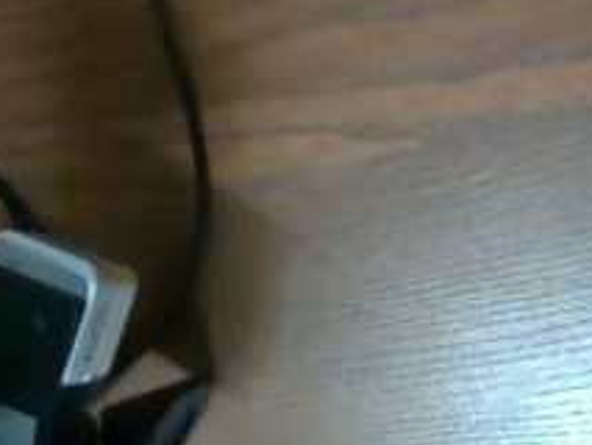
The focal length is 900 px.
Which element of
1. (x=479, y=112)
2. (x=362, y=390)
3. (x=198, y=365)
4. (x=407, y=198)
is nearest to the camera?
(x=479, y=112)

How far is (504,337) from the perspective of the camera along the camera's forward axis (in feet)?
1.157

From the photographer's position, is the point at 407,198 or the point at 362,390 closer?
the point at 407,198

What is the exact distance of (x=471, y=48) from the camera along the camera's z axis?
12.91 inches

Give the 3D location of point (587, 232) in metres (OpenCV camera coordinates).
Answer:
(0.109, 0.003, 0.327)

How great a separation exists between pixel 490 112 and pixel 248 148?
0.332ft

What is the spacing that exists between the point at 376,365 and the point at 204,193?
0.329ft

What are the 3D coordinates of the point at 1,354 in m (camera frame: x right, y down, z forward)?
(-0.088, 0.041, 0.305)

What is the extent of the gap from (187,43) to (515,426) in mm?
202

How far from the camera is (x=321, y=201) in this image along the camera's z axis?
0.371 metres

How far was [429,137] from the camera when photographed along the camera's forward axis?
344mm

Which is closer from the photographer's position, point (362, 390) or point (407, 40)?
point (407, 40)

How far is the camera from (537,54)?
31.8 cm

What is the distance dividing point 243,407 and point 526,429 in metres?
0.128

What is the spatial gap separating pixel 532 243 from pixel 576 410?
72mm

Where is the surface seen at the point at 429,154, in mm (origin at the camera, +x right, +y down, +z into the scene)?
(52, -26, 346)

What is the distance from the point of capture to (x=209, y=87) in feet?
1.239

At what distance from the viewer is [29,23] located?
1.327ft

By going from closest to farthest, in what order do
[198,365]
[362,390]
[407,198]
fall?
[407,198] < [362,390] < [198,365]

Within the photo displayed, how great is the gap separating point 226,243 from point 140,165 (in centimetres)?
4.8

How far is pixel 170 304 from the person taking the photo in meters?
0.415

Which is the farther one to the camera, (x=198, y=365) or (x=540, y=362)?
(x=198, y=365)

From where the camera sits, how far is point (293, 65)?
0.360m
